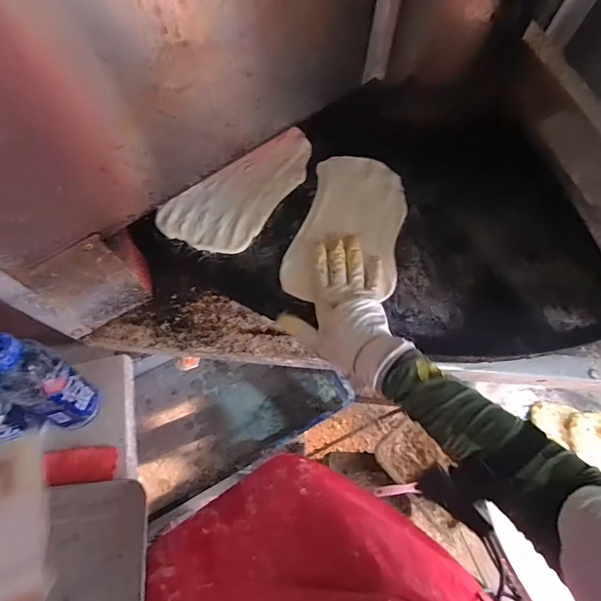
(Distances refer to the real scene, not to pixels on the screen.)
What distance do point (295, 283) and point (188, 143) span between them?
8.08 inches

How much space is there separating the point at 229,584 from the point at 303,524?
11.1 centimetres

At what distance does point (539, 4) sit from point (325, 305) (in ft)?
1.259

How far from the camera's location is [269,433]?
85.3 centimetres

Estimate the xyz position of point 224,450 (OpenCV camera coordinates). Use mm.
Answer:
(-162, 311, 835)

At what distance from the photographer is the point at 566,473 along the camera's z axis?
328 mm

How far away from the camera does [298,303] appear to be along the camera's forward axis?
507 mm

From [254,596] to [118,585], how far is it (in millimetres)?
160

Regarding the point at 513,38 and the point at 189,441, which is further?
the point at 189,441

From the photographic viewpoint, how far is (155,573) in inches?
20.76

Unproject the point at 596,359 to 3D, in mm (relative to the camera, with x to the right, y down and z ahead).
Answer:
(409, 81, 570)

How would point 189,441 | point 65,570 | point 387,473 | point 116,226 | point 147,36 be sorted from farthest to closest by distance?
point 387,473, point 189,441, point 65,570, point 116,226, point 147,36

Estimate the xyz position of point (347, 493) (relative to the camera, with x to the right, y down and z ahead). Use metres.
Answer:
(0.064, 0.271, 0.571)

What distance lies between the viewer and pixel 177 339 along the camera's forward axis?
56.3 cm

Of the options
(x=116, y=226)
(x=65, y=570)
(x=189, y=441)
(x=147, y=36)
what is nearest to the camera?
(x=147, y=36)

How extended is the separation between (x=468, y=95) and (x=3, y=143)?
533 mm

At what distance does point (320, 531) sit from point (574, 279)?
46.0 centimetres

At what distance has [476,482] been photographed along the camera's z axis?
375 mm

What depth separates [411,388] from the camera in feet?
1.305

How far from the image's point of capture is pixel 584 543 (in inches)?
11.10

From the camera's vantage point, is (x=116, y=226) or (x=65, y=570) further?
(x=65, y=570)

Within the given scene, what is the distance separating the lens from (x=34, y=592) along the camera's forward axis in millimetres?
313
